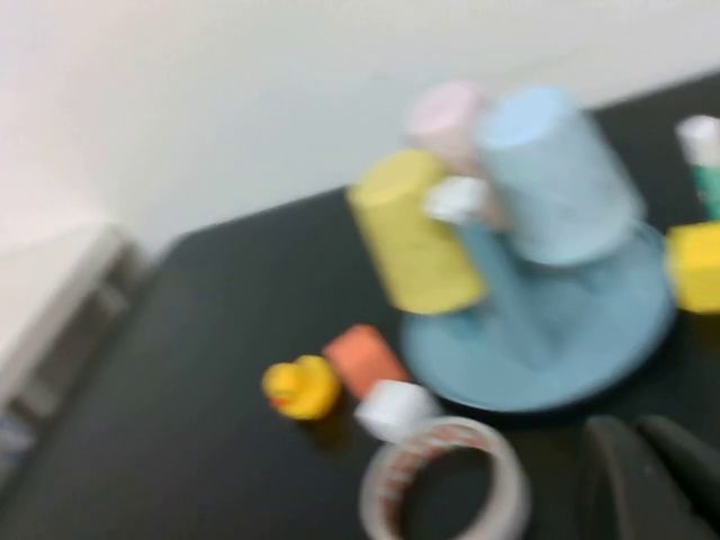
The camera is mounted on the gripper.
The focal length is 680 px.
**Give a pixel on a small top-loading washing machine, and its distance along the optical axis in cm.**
No small top-loading washing machine in this image

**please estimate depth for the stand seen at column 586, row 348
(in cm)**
38.2

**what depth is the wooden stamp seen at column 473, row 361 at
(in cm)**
Not in this picture

